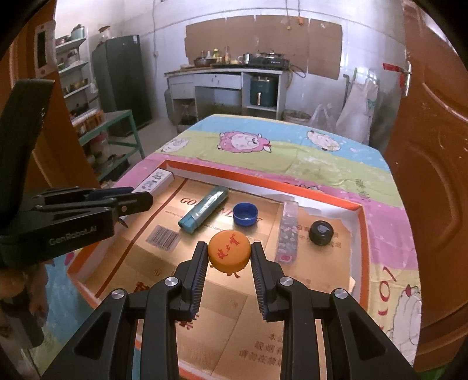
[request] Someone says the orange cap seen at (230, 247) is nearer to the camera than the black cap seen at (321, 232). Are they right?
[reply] yes
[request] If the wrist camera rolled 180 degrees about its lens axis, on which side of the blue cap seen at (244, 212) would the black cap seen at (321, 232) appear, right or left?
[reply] left
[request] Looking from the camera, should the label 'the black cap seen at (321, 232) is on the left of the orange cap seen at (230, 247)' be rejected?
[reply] yes
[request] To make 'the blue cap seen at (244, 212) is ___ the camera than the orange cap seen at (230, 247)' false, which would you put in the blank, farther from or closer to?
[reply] closer to
